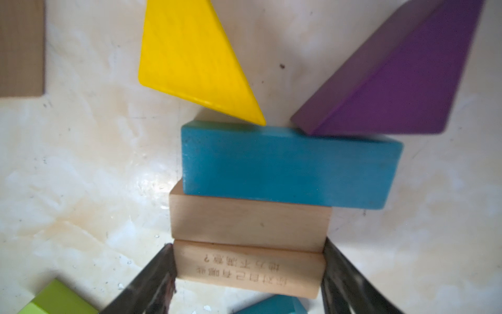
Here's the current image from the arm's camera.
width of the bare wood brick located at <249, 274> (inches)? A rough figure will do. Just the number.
1
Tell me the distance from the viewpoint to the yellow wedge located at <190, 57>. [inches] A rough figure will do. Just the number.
2
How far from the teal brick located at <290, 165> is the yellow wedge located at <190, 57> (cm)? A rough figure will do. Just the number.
5
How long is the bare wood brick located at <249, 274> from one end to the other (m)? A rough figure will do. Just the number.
0.07
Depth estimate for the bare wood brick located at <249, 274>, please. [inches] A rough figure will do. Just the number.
3
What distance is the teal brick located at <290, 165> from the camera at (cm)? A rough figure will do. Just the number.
7
